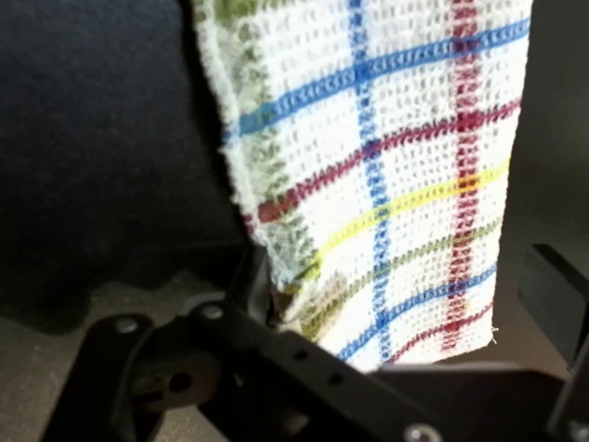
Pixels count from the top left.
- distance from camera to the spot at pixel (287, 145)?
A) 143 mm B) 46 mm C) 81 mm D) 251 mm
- A
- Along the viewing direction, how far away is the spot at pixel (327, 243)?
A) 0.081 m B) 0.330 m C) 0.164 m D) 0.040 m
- C
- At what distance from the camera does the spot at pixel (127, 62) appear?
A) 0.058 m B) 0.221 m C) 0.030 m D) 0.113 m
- D
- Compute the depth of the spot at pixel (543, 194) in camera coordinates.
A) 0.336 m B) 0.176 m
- A
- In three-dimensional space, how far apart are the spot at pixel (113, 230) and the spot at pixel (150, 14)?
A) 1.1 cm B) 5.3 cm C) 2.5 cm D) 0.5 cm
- B
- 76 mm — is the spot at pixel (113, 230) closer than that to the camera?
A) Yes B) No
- B
